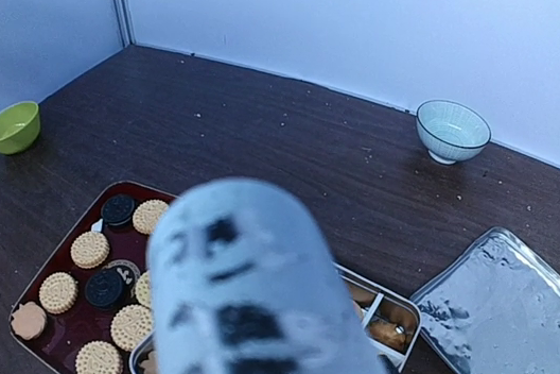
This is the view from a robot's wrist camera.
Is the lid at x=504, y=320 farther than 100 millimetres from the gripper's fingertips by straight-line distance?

Yes

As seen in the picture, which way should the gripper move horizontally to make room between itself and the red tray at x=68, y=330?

Right

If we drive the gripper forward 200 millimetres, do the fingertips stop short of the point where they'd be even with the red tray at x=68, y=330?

No

